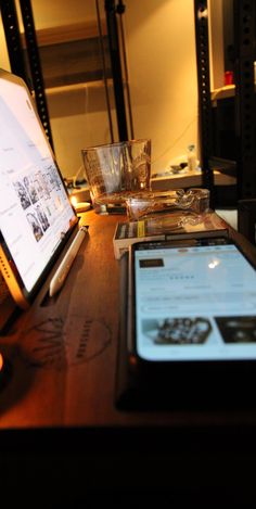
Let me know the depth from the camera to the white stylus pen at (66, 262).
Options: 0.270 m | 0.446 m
0.446 m
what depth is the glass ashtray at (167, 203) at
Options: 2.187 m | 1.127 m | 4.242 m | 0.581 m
0.581 m
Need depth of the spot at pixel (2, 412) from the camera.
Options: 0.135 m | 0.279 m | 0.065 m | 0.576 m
0.279 m
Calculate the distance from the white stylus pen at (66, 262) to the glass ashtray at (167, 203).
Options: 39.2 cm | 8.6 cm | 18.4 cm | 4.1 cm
18.4 cm
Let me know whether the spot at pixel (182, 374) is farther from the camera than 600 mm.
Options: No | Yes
No
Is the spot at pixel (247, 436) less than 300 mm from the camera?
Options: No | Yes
Yes
